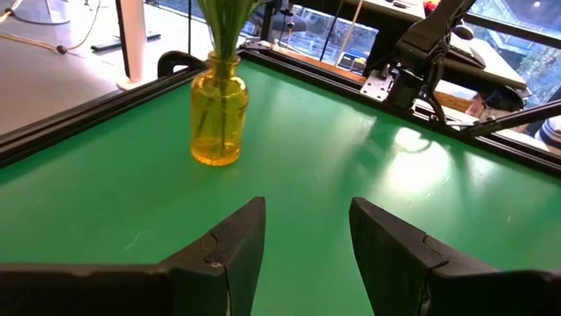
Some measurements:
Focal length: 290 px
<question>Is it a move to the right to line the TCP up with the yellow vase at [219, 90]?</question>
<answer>nope</answer>
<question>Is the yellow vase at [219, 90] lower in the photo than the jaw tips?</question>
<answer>nope</answer>
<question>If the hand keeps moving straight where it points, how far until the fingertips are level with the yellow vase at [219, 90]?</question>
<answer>approx. 21.2 cm</answer>
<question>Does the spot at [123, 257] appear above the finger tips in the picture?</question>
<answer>nope</answer>
